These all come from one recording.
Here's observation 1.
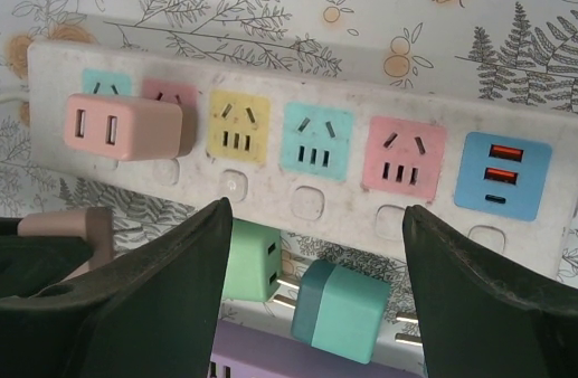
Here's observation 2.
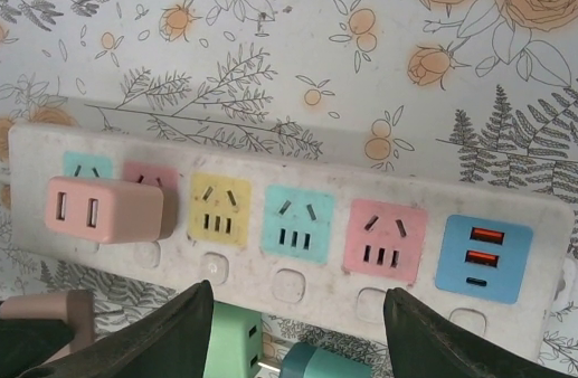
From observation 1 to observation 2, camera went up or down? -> up
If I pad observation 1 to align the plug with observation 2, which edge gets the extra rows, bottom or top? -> top
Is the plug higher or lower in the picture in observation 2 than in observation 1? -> lower
